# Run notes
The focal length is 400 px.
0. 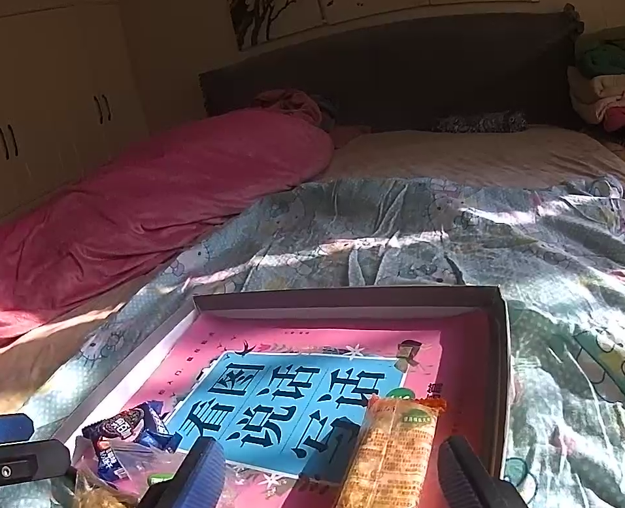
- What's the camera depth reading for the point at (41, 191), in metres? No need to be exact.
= 2.09
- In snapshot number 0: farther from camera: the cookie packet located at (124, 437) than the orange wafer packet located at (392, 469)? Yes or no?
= yes
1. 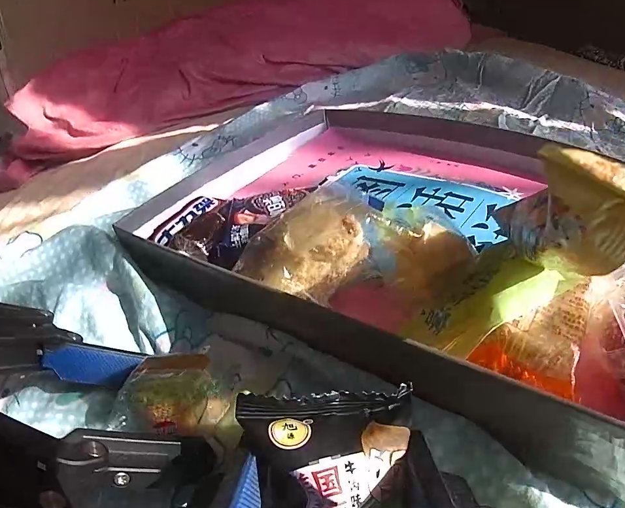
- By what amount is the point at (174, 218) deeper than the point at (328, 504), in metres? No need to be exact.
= 0.16
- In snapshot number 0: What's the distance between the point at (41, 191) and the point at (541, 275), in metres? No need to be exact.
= 2.63
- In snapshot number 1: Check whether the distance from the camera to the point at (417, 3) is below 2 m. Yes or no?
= yes
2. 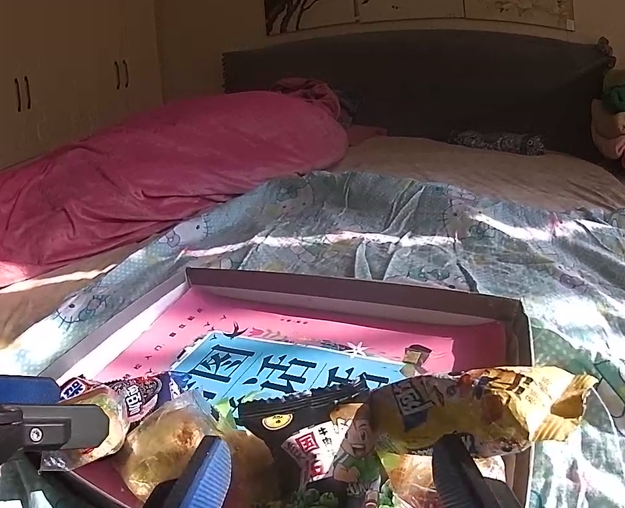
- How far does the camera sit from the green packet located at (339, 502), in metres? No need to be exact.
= 0.11
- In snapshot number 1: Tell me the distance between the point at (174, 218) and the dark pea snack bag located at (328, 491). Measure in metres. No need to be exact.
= 0.20
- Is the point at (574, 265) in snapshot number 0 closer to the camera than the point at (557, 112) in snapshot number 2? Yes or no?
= yes
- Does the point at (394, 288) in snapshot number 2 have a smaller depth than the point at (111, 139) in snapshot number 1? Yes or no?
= yes
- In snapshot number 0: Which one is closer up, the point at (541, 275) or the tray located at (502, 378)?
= tray located at (502, 378)
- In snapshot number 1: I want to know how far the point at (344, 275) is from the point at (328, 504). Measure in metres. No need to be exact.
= 0.10
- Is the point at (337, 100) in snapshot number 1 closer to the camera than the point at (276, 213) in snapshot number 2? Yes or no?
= yes
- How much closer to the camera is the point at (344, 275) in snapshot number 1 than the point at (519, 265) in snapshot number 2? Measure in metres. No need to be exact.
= 0.25
